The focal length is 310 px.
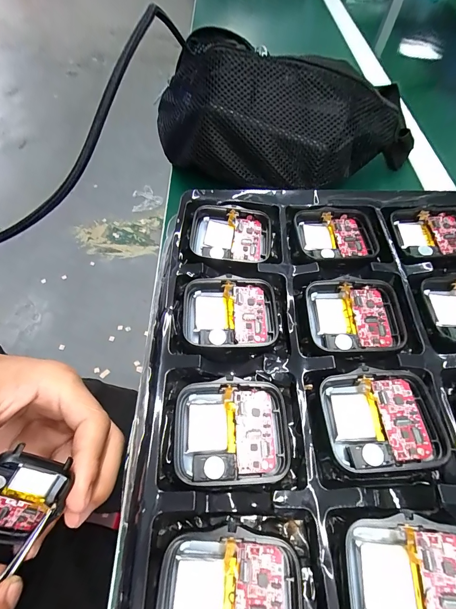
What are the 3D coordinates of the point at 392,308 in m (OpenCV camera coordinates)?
(0.079, 0.002, 0.148)

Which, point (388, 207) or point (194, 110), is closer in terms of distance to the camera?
point (388, 207)

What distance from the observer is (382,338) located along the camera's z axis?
0.140m

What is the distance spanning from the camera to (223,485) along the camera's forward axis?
107 millimetres

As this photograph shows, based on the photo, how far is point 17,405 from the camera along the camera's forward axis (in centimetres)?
17.7

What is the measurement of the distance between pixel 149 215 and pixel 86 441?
1.253m

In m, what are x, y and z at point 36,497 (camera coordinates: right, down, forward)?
(-0.092, 0.094, 0.150)

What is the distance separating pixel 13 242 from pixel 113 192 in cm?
44.0

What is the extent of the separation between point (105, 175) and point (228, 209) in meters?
1.476

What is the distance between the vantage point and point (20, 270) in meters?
1.124

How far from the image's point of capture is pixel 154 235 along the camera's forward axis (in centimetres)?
125.3

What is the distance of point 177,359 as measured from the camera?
0.131 m

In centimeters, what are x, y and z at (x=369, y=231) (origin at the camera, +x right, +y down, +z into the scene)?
(7.9, -4.0, 17.5)

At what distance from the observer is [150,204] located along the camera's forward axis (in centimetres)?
134.6

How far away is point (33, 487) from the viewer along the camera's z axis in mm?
148

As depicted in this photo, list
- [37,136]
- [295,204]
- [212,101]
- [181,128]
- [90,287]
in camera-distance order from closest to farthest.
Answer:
[295,204] < [212,101] < [181,128] < [90,287] < [37,136]

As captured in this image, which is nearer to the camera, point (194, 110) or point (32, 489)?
point (32, 489)

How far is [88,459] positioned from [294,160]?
304 millimetres

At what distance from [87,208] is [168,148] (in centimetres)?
111.9

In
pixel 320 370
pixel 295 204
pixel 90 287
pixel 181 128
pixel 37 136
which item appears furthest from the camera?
pixel 37 136

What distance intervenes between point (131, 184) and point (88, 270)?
1.614 feet

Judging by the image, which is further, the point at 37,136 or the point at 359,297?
the point at 37,136

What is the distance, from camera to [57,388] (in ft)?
0.591
